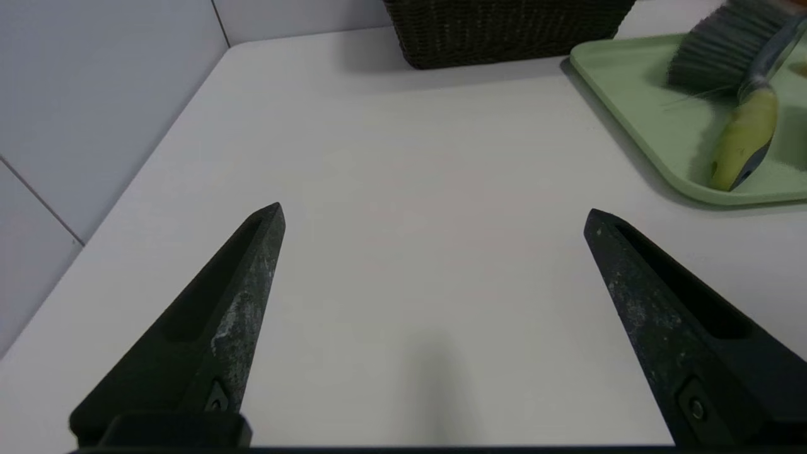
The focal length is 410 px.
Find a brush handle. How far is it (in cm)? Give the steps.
Position in the image: (744, 144)
Edge pixels: (723, 129), (767, 149)
Size in the image = √((767 - 723)² + (149 - 129)²) = 48 px
Actual size ≈ 3.0 cm
Distance = focal length × actual size / size in the image = 410 × 3.0 / 48 = 25.6 cm
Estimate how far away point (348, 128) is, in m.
0.387
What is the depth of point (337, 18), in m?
0.580
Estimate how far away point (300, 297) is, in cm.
24.7
